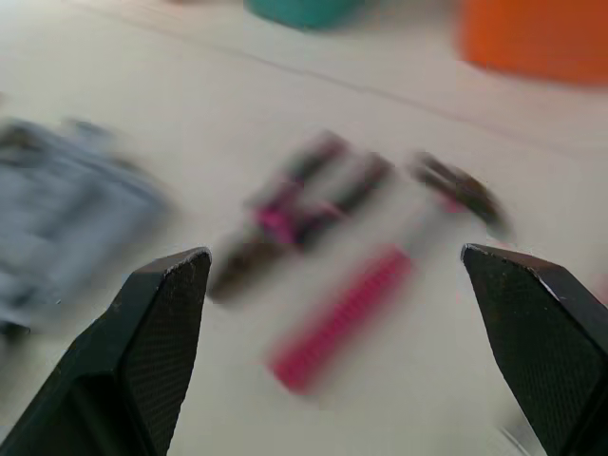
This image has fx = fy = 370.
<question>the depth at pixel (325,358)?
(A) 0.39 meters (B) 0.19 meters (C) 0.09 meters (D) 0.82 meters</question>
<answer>(B) 0.19 meters</answer>
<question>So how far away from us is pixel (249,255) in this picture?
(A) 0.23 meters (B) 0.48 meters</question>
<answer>(A) 0.23 meters</answer>
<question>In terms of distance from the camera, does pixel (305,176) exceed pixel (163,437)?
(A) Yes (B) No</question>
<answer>(A) Yes</answer>
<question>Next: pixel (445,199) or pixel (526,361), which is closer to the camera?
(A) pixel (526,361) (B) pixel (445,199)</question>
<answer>(A) pixel (526,361)</answer>
